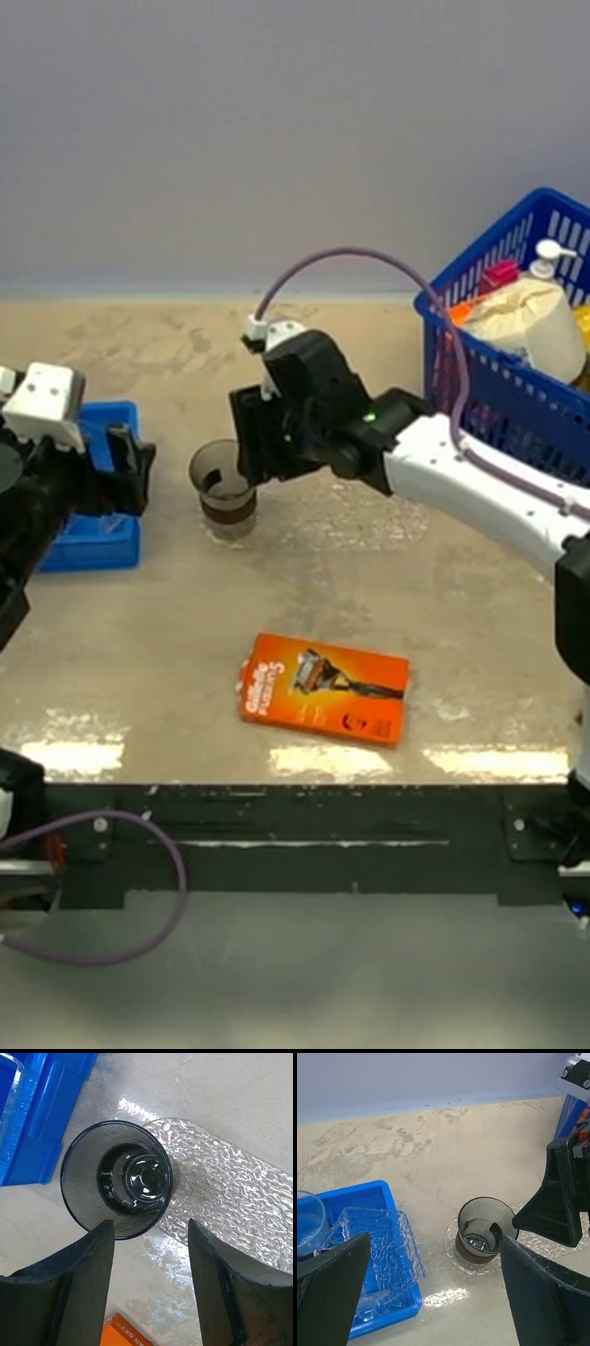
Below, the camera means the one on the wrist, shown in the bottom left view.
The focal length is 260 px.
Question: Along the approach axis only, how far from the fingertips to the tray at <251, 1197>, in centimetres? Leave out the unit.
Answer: 8.3

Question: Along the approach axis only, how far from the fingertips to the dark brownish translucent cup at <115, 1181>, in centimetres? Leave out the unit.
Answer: 8.2

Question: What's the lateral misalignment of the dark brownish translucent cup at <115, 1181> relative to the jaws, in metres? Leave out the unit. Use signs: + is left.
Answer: +0.034

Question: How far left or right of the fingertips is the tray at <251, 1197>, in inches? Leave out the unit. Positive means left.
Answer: -4.0

